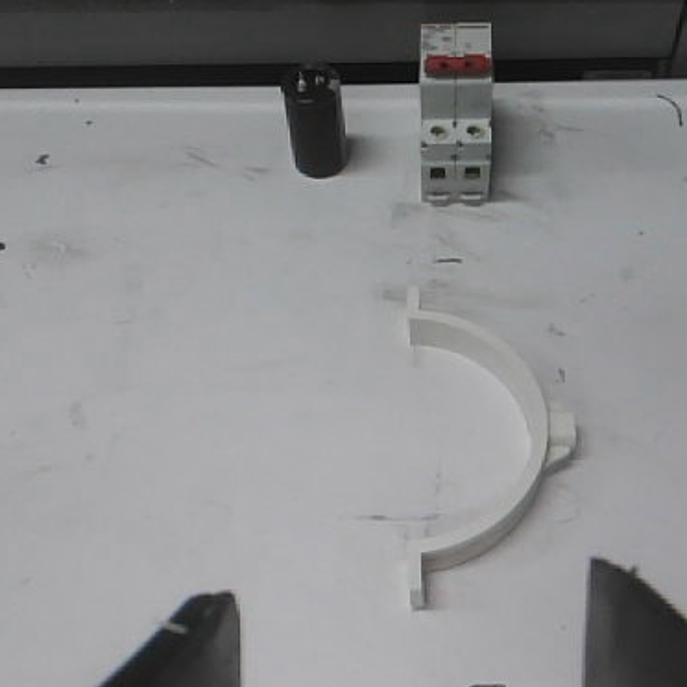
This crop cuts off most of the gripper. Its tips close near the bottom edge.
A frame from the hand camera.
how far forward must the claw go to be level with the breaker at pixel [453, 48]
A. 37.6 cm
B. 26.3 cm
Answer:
A
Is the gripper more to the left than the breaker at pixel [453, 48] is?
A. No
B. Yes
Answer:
B
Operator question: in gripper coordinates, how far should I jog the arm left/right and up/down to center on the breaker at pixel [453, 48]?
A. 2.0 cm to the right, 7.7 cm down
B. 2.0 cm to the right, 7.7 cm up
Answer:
B
